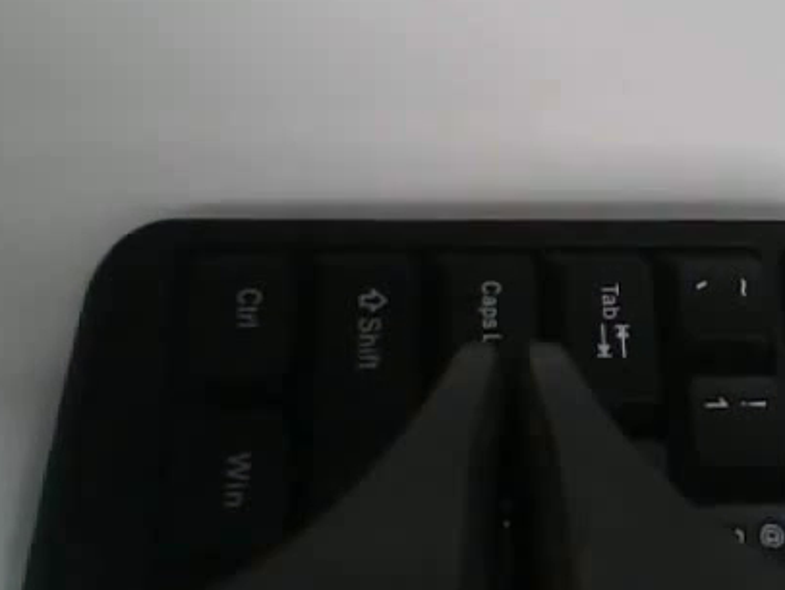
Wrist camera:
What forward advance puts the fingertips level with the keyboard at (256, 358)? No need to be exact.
1in.
